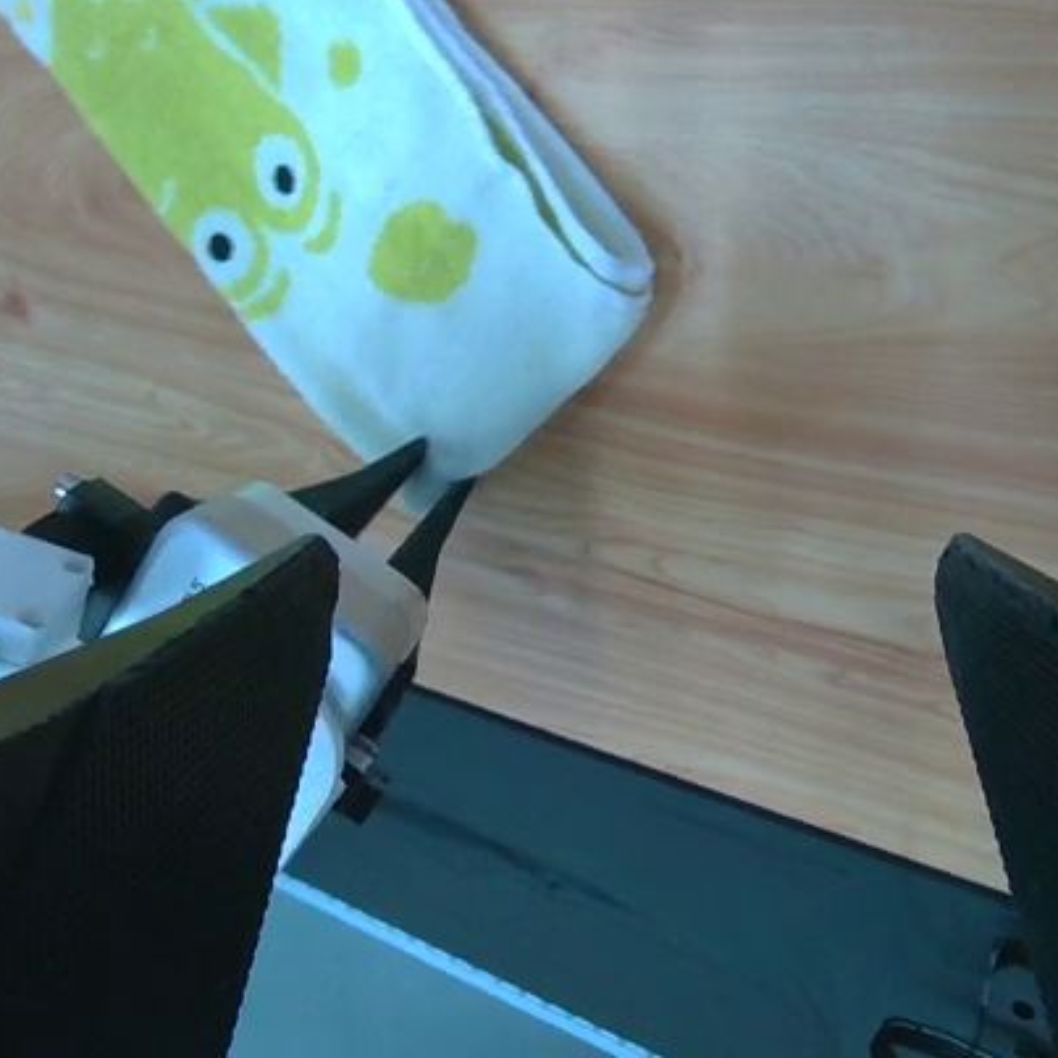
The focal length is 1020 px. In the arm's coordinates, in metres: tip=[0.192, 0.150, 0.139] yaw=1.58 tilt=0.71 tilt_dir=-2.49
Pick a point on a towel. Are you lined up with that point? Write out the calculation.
Towel: pixel (408, 237)
Going straight down, the gripper lands at: (873, 367)
Offset right in the image ≈ -0.134 m
Offset up in the image ≈ 0.026 m
Image right, in the arm's axes = (cos(yaw), sin(yaw)) = (cos(1.58), sin(1.58)) = (-0.009, 1.000)
Image up, in the arm's axes = (-sin(yaw), cos(yaw)) = (-1.000, -0.009)
Move = offset right × image right + offset up × image up = -0.134 × (-0.009, 1.000) + 0.026 × (-1.000, -0.009) = (-0.025, -0.134) m
New position = tip + move = (0.192, 0.150) + (-0.025, -0.134) = (0.167, 0.016) m
Length of the move = √((-0.025)² + (-0.134)²) = 0.136 m
Lined up (within 0.02 m)? 0.136 ≥ 0.02, so no
